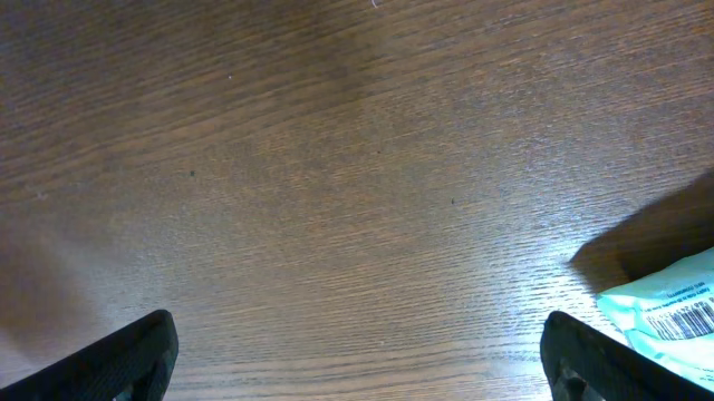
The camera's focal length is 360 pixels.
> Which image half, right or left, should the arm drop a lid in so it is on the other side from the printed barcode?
Left.
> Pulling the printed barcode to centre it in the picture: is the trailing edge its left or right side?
Right.
